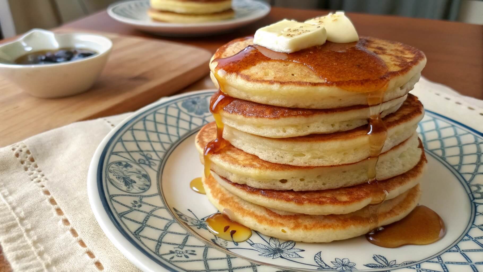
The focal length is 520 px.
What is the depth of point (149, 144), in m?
0.33
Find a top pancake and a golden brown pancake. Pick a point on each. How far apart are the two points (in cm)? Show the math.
Top pancake: pixel (317, 75), depth ≈ 25.4 cm
Golden brown pancake: pixel (303, 174), depth ≈ 26.1 cm
Offset across the image ≈ 4.9 cm
Depth offset = 26.1 - 25.4 = 0.7 cm
Total distance = √(offset across the image² + depth offset²) = √(4.9² + 0.7²) = 4.9 cm
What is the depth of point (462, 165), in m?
0.32
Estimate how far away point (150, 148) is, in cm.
32.9
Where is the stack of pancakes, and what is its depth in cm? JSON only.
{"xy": [313, 146], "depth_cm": 25.7}
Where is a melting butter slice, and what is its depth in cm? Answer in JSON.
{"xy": [289, 36], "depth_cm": 27.2}
